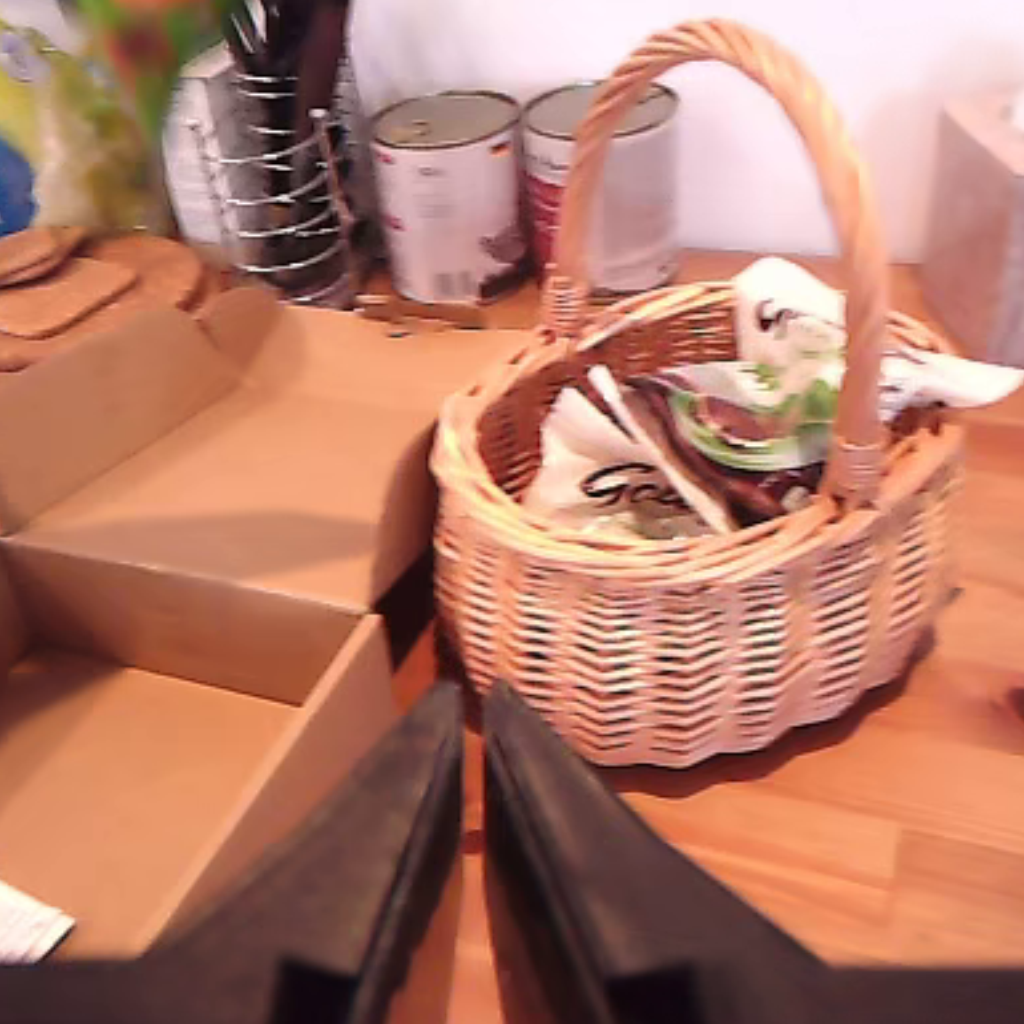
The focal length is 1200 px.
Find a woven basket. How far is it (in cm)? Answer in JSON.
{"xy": [674, 652], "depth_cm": 43.1}
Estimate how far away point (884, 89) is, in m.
0.758
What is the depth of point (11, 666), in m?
0.575
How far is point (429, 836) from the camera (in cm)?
9.7
